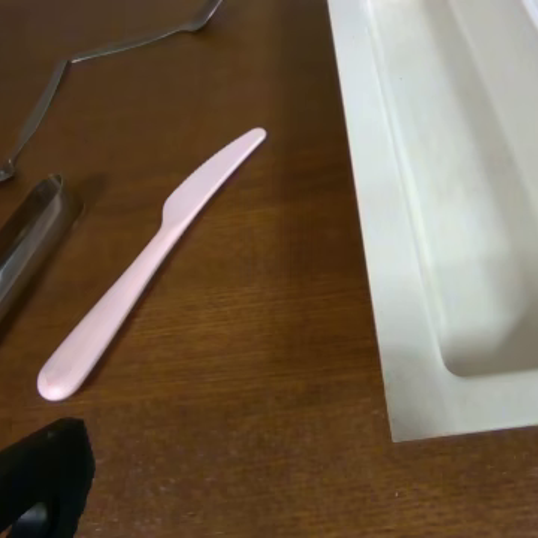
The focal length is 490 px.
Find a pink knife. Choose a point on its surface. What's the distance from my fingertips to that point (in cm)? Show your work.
Where the fingertips would meet: pixel (320, 442), depth ~ 9.5 cm
Pink knife: pixel (75, 357), depth ~ 21.8 cm
Ahead = object depth - fingertip depth = 21.8 - 9.5 = 12.3 cm
Right of the fingertips ~ -11.2 cm
Down from the fingertips ~ 0.6 cm
Distance = sqrt(ahead**2 + right**2 + down**2) = sqrt(12.3**2 + (-11.2)**2 + 0.6**2) = 16.6 cm
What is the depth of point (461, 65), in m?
0.282
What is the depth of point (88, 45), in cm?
36.3
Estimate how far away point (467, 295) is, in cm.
20.7
